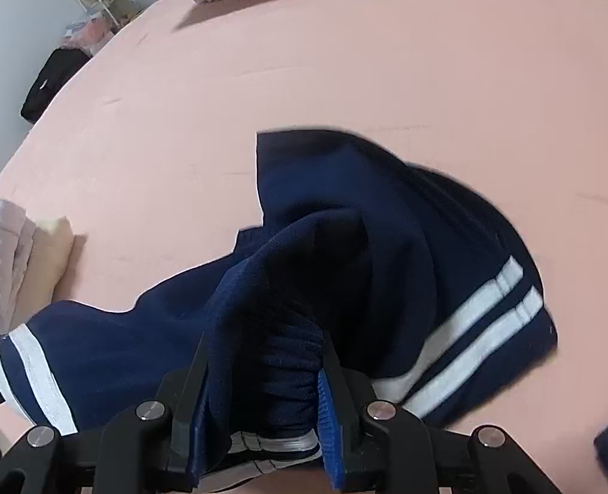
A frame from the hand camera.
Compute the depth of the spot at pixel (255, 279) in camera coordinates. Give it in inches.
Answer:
4.2 inches
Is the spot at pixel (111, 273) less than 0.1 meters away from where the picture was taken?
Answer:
no
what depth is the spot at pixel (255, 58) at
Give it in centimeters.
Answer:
52.4 centimeters
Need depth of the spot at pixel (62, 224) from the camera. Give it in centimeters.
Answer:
38.5 centimeters
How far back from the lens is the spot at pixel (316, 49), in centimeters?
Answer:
47.4 centimeters
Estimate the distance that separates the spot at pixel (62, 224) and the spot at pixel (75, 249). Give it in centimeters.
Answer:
4.5 centimeters
